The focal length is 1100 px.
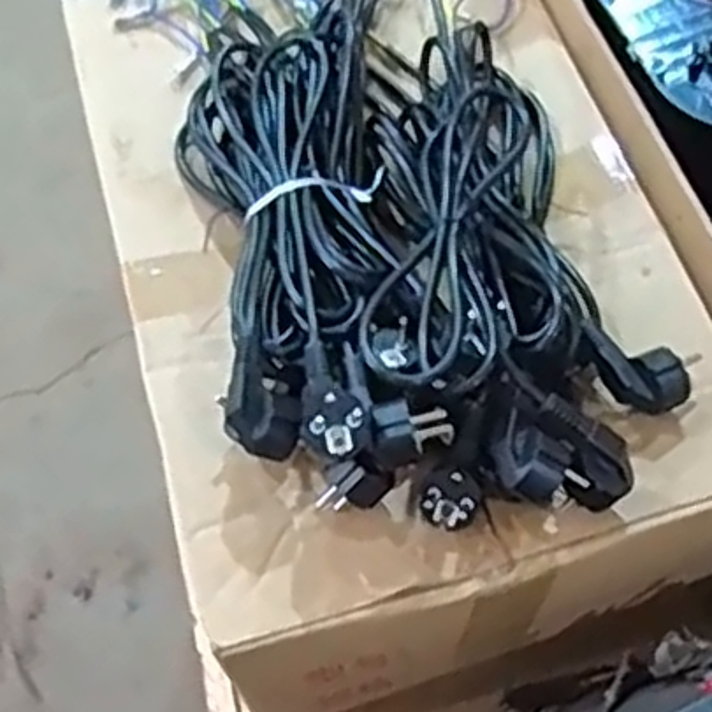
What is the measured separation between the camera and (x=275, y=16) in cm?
85.7

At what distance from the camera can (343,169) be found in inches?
28.61

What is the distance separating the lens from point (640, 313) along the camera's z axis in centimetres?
69.0

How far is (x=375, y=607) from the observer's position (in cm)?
60.0

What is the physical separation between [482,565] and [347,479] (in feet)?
0.297

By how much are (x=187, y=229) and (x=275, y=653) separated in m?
0.296

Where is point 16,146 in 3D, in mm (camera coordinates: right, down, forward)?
(-630, -387, 2080)

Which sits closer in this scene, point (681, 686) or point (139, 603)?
point (681, 686)

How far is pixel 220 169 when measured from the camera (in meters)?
0.765

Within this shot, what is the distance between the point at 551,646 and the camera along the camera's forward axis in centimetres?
72.7

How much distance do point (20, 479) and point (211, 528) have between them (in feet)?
3.915

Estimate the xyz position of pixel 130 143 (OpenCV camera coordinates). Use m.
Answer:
(-0.158, -0.149, 0.787)

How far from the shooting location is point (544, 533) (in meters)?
0.618

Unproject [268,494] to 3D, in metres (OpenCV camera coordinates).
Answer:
(-0.051, 0.081, 0.642)

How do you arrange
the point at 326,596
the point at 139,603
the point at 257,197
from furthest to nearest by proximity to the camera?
1. the point at 139,603
2. the point at 257,197
3. the point at 326,596

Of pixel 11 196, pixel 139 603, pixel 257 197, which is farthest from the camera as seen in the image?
pixel 11 196

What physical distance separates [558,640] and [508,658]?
35mm

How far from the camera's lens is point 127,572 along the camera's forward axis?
1.629m

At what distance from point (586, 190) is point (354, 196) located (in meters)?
0.157

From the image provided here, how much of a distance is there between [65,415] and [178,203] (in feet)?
3.612

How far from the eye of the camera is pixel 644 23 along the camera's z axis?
752 millimetres

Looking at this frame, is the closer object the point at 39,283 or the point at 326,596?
the point at 326,596

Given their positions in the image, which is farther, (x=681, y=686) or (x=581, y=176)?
(x=581, y=176)
